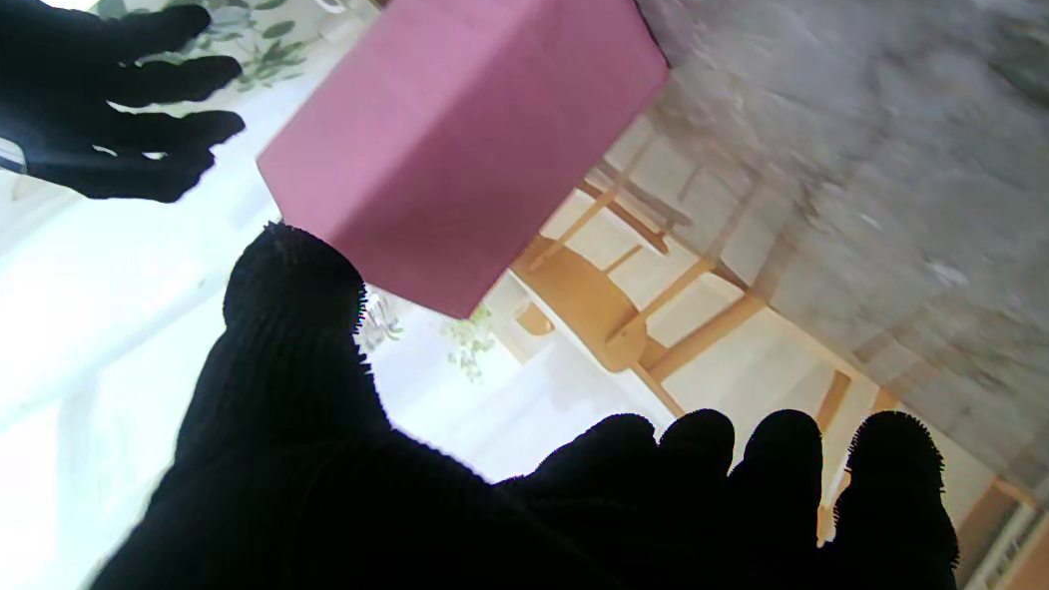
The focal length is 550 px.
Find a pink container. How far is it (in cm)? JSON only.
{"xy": [441, 144], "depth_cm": 13.4}
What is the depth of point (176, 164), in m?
0.281
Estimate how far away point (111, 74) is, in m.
0.268
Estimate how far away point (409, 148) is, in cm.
13.0
